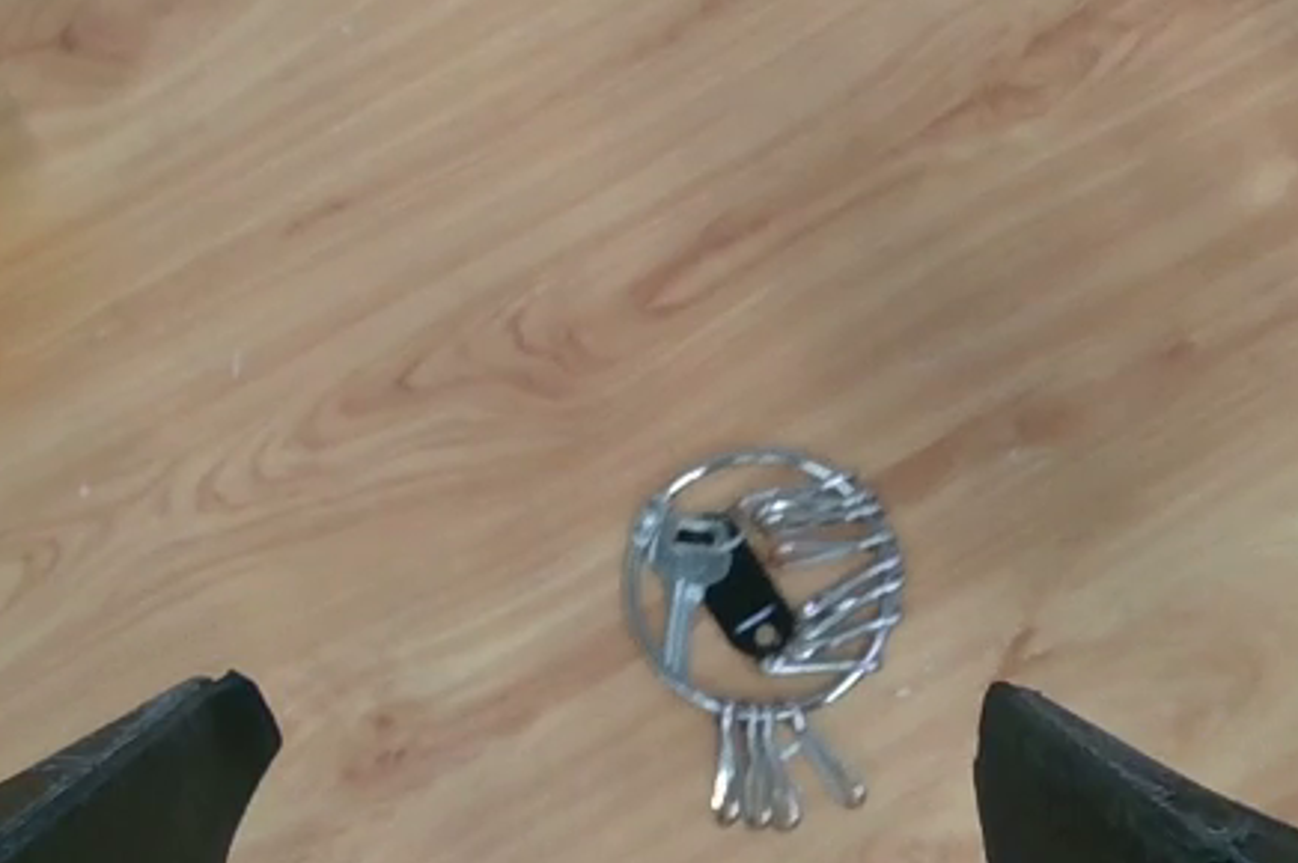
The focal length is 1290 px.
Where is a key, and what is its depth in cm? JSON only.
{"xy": [692, 549], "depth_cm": 40.0}
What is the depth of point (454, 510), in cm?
41.2
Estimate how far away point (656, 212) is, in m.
0.426
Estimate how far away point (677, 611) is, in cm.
39.8
